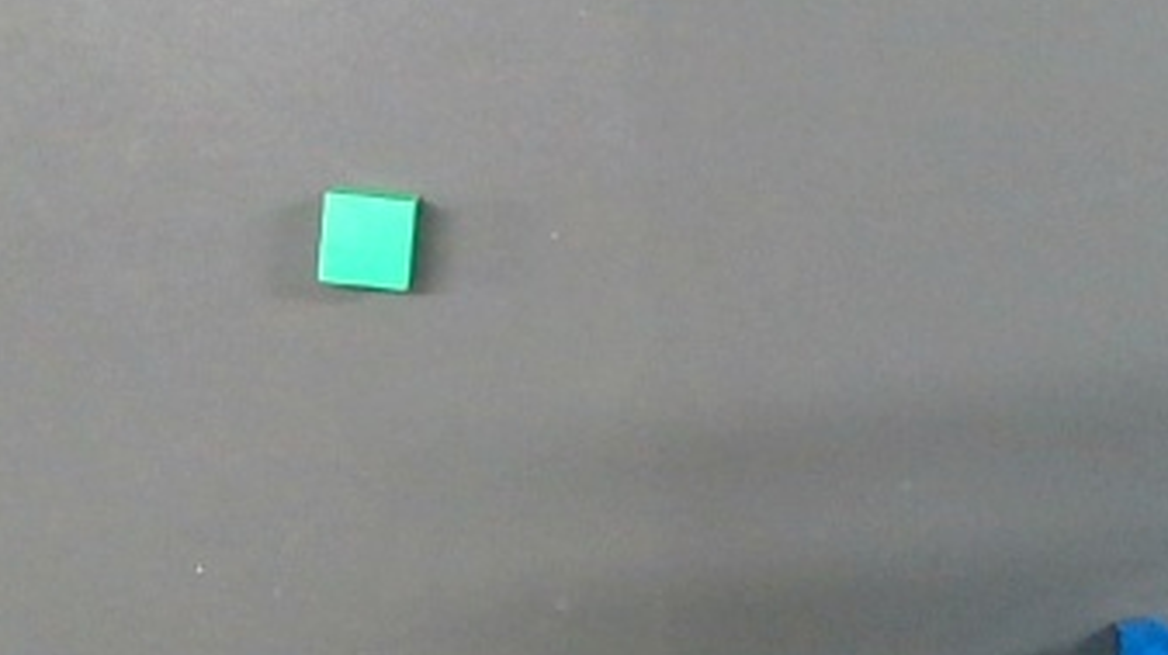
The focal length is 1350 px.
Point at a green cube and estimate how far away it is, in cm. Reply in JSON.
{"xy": [365, 223], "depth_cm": 53.0}
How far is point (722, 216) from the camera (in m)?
0.551
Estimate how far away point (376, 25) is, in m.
0.534
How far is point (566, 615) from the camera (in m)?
0.592
